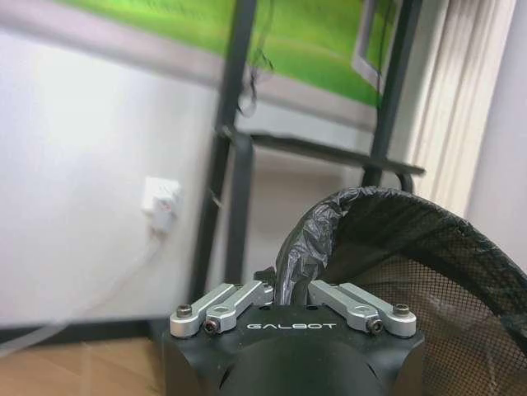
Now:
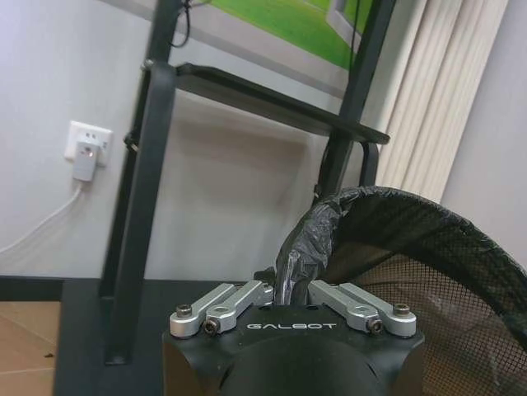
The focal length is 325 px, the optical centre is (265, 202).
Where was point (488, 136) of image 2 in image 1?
[503, 153]
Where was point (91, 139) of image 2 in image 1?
[164, 191]
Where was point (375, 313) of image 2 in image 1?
moved
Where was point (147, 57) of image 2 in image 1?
[219, 123]
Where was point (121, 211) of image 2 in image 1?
[200, 256]
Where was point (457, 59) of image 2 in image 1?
[469, 89]
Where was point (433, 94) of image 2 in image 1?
[451, 121]
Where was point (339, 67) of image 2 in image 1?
[366, 104]
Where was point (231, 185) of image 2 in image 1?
[280, 219]
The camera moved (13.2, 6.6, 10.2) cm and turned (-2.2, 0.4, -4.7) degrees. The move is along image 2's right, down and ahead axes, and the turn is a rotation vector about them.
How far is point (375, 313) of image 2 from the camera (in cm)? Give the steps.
Match in image 1: it moved, so can't triangulate
Depth ≈ 13.6 cm
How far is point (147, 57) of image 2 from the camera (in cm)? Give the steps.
Match in image 1: (219, 123)
Lens distortion: small
With the camera's turn undone = (219, 123) rotated by (2.2, -0.4, 4.7) degrees = (223, 106)
Disparity in x = 223 - 147 = 76 px
Pixels from centre = 223 - 265 = -42 px
Depth = (focal length × move right - pixels from centre × move ahead) / disparity = (325 × 13.2 - (-42) × 10.2) / 76 = (4290 - (-428.4)) / 76 = 4718.4 / 76 = 62.1 cm
